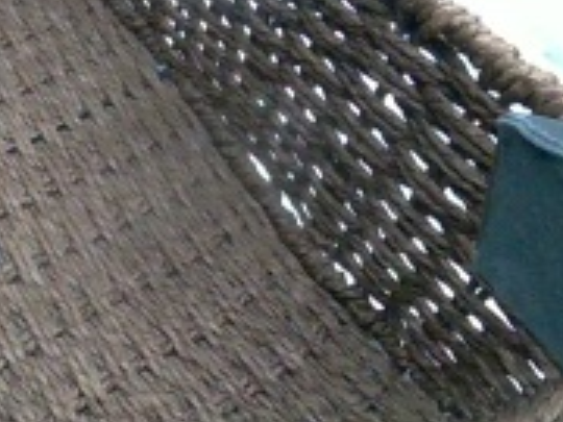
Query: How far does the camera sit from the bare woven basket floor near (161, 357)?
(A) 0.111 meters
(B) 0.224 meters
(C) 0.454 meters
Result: (B) 0.224 meters
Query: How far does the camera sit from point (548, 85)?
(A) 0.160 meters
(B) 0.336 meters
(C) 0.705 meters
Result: (A) 0.160 meters
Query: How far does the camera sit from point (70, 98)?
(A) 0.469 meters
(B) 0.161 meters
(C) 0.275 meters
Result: (C) 0.275 meters
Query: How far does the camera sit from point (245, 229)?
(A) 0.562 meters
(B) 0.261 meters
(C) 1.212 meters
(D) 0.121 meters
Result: (B) 0.261 meters
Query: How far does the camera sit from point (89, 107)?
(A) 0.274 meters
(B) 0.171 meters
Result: (A) 0.274 meters
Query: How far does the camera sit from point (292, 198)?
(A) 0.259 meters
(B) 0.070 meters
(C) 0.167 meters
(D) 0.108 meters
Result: (A) 0.259 meters
